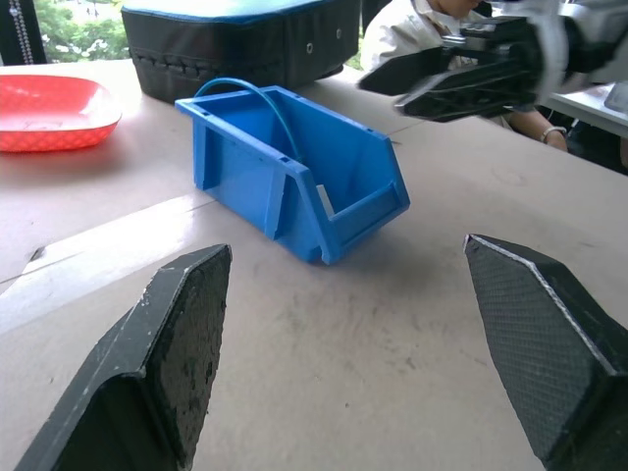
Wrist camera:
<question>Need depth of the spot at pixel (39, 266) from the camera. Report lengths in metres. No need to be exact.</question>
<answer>Looks like 0.24 m.</answer>
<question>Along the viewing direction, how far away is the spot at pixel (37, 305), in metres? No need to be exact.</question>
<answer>Looks like 0.22 m.</answer>
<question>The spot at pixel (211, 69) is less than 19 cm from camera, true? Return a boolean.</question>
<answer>false</answer>
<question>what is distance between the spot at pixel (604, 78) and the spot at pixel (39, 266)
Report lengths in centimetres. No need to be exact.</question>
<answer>Somewhere around 40 cm.</answer>
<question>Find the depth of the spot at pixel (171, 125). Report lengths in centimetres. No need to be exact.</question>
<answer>I'd estimate 43 cm.</answer>
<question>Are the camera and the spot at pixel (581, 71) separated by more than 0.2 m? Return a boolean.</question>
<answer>true</answer>
